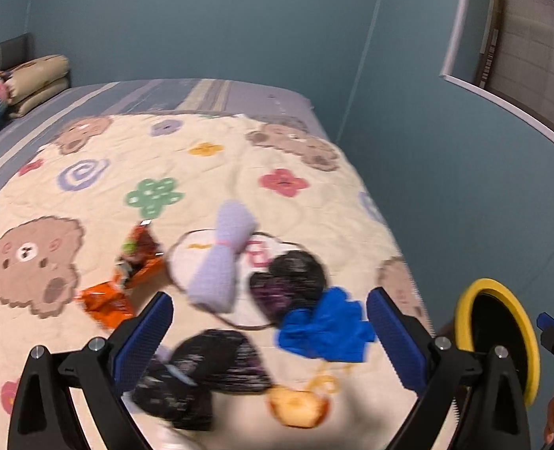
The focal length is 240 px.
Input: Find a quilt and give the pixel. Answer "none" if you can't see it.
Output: column 71, row 177
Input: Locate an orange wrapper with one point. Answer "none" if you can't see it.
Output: column 123, row 279
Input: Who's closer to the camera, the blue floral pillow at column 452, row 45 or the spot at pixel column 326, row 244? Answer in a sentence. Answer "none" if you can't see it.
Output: none
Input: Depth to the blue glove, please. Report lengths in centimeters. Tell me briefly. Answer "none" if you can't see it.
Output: Looks like 22.2 cm.
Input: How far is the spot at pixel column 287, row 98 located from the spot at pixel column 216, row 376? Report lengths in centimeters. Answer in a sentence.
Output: My estimate is 124.0 cm.
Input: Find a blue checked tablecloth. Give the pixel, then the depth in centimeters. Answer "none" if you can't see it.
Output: none
